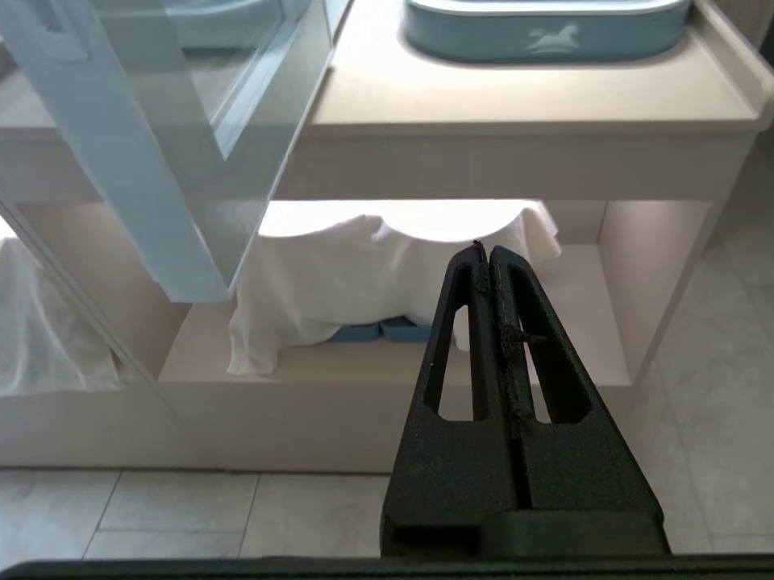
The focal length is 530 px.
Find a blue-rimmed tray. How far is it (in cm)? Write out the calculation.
Location: (543, 28)
Edge pixels: (401, 31), (684, 31)
Span in the image = 684 - 401 = 283 px
Real span ≈ 32.3 cm
Distance = focal length × real span / span in the image = 530 × 32.3 / 283 = 60.5 cm
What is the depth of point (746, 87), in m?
0.514
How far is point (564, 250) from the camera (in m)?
1.091
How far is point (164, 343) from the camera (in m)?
0.920
